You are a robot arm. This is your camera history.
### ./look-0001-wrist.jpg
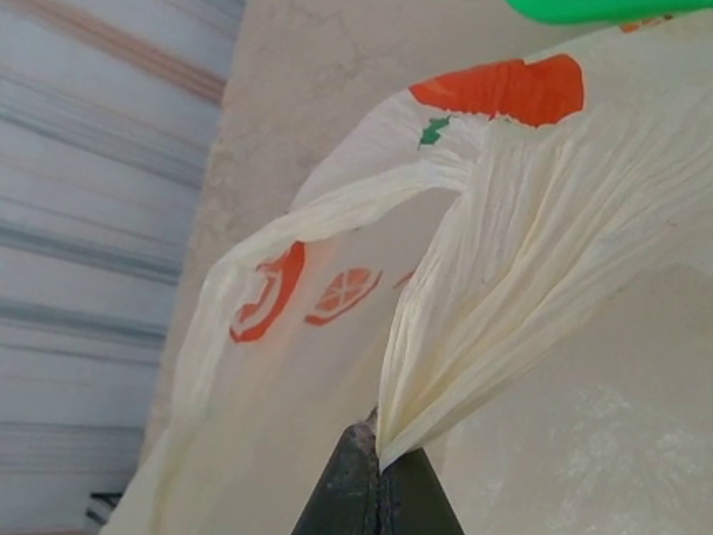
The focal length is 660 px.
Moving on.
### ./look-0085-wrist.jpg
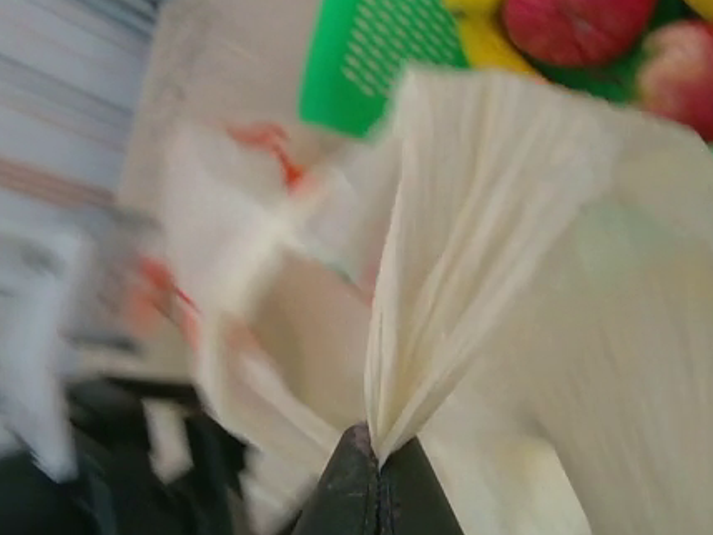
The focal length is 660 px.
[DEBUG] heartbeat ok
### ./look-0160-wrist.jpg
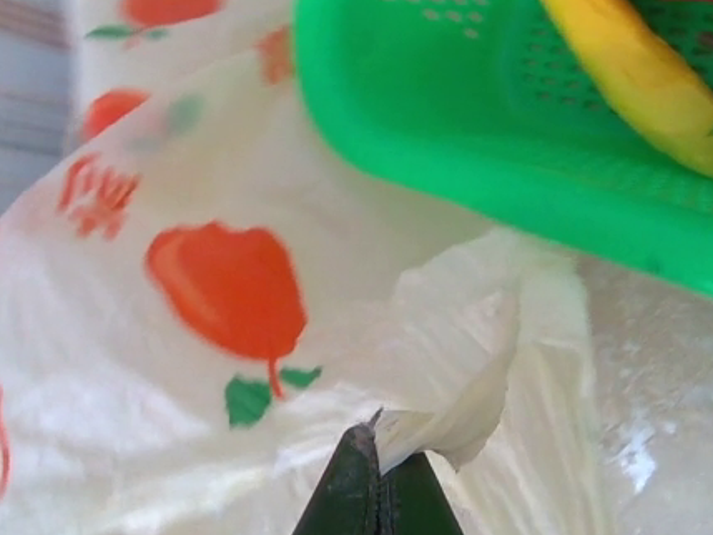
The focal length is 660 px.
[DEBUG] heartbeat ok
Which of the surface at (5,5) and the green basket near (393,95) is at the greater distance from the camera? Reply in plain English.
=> Between the green basket near (393,95) and the surface at (5,5), the one that lies farther from the camera is the surface at (5,5).
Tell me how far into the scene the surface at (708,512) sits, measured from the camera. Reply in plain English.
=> Seen from the camera, the surface at (708,512) lies at a depth of 236 millimeters.
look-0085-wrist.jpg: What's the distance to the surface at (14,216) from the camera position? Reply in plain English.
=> In camera coordinates, the surface at (14,216) has a depth of 688 millimeters.
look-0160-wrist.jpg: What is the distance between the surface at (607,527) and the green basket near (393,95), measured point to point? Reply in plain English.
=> distance from the surface at (607,527) to the green basket near (393,95) is roughly 190 millimeters
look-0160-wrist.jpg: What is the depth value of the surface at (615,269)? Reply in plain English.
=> The surface at (615,269) has a depth from the camera of 261 millimeters.
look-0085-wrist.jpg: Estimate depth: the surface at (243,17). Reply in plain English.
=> The depth at the surface at (243,17) is 601 millimeters.
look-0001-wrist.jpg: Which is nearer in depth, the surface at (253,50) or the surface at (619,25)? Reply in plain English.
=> For the surface at (253,50) versus the surface at (619,25), closer to the camera is the surface at (619,25).
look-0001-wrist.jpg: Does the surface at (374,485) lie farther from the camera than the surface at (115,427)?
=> No
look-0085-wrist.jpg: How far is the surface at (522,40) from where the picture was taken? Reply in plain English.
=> The depth of the surface at (522,40) is 309 millimeters.
